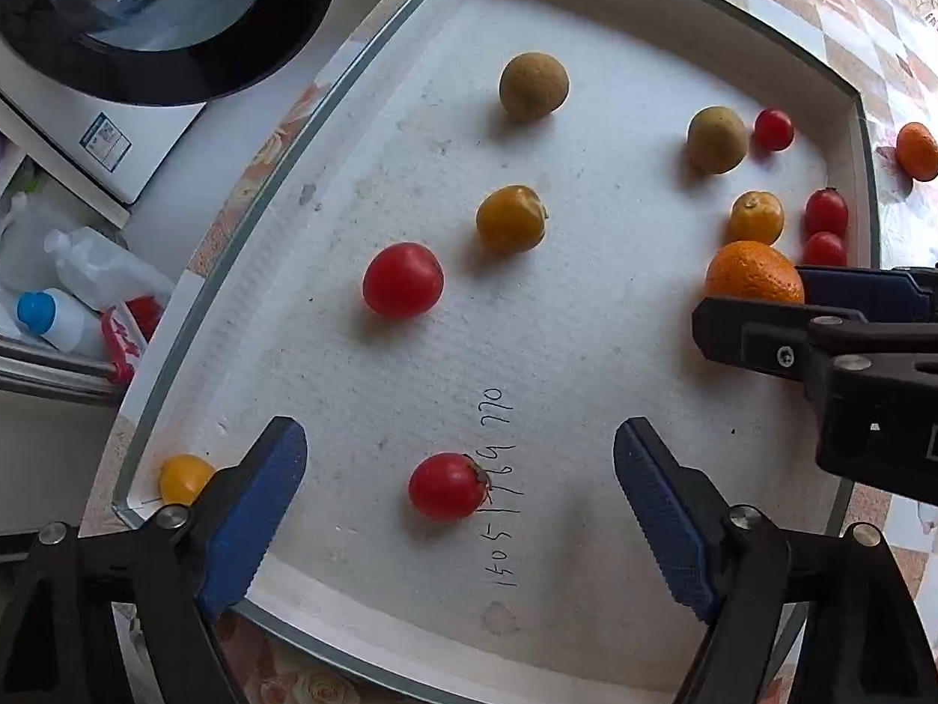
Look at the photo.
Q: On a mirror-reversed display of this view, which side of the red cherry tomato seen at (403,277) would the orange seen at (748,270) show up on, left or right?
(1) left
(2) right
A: 1
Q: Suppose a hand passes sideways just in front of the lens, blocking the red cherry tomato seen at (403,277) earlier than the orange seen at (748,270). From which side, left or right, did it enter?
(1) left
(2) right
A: 1
